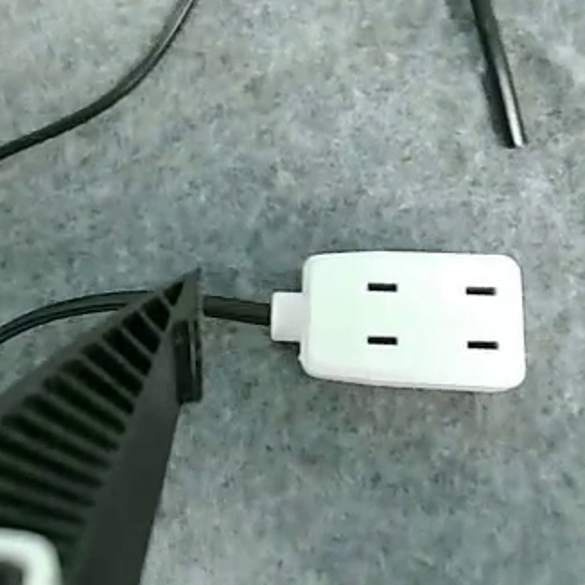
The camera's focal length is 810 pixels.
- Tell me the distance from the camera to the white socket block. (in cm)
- 18.1 centimeters.
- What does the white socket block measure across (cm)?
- 3.0 centimeters.
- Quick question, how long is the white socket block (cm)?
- 5.7 centimeters.
